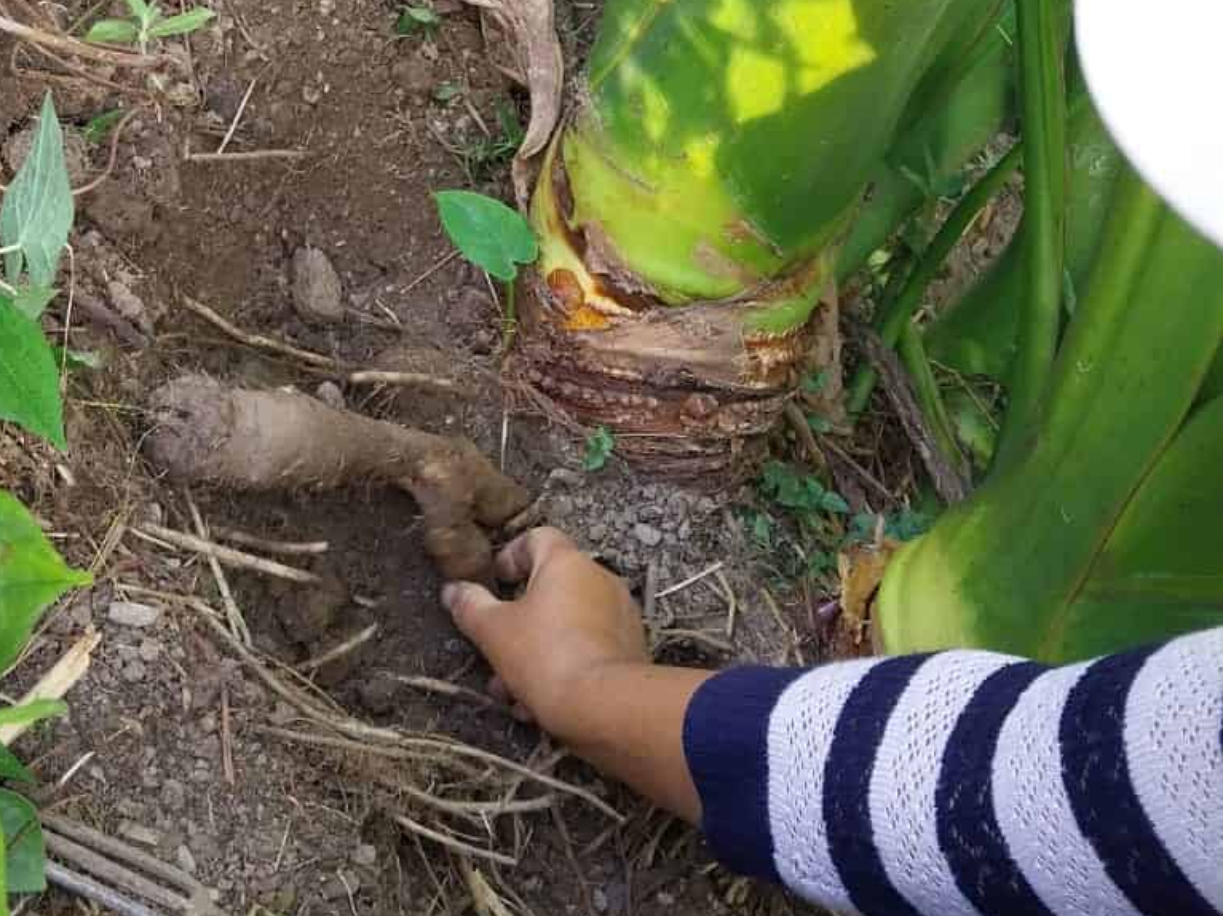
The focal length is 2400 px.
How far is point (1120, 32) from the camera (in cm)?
60.5
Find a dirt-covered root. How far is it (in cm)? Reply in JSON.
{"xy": [334, 461], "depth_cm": 102.2}
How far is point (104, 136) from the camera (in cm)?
104.9
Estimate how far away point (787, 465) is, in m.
1.166
